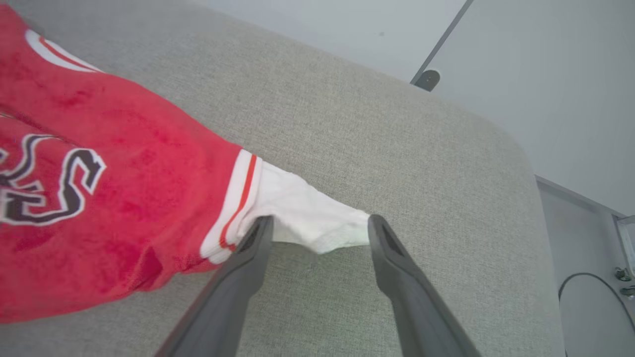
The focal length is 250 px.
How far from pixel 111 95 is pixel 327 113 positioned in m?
0.173

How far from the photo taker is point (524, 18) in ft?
1.355

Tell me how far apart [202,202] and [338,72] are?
0.224 m

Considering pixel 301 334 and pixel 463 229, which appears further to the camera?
pixel 463 229

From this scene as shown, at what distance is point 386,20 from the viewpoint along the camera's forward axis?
0.415 metres

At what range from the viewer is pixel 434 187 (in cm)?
24.4

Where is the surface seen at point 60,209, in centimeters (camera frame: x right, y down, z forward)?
(-13.8, 1.6, 12.6)

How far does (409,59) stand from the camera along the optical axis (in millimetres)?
469

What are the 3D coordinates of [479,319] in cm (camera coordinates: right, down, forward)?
(13.6, 11.8, 20.1)

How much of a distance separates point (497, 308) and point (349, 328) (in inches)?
5.59

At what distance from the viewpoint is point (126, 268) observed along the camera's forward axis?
0.418ft

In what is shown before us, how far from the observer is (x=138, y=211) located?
0.445 feet

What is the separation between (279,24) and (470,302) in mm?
512

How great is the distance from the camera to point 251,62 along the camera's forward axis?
0.256m

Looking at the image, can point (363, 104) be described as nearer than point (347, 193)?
No

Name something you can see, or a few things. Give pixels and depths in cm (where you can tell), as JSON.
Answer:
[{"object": "garment", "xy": [123, 188], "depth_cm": 13.7}, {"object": "cable", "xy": [601, 277]}, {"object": "white sleeve", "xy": [307, 218], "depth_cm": 14.0}]

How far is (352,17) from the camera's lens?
0.421 meters

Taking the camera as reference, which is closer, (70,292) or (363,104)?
(70,292)
